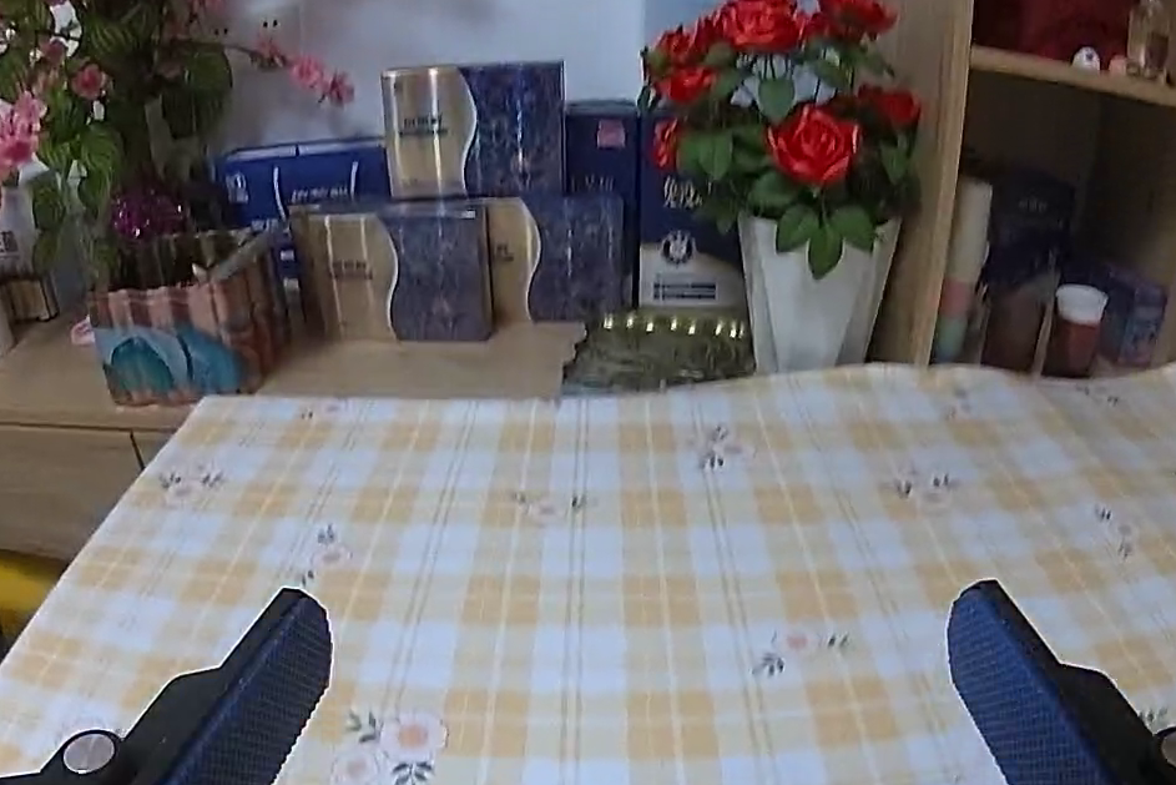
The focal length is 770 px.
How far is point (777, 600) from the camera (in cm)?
49.4
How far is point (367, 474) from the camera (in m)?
0.617
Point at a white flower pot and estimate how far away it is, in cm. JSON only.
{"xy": [808, 321], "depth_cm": 77.9}
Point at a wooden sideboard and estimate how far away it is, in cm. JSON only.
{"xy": [18, 449], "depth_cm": 78.1}
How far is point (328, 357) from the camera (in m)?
0.892
